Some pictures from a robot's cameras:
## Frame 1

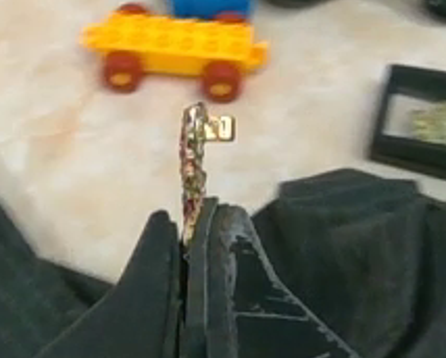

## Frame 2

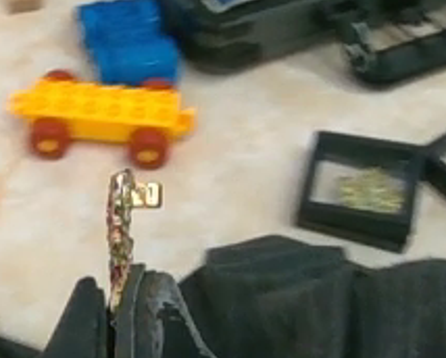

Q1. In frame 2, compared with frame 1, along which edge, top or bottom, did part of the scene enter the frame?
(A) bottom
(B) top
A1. B

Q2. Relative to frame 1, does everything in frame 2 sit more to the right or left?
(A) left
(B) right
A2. A

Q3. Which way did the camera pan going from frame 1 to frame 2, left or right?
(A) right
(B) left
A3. A

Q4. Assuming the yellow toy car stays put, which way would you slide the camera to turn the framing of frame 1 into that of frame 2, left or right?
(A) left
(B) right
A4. B

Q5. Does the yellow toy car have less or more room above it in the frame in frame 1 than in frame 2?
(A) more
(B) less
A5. B

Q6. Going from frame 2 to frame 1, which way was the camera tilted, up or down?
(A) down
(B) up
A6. A

